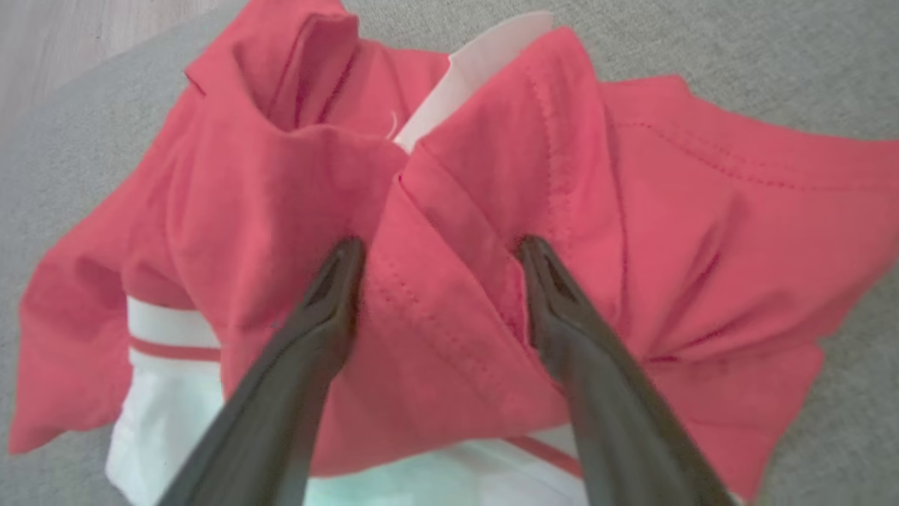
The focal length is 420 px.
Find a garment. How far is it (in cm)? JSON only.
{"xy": [724, 221], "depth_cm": 9.6}
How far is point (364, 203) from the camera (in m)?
0.099
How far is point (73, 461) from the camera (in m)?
0.147
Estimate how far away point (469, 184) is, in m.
0.097
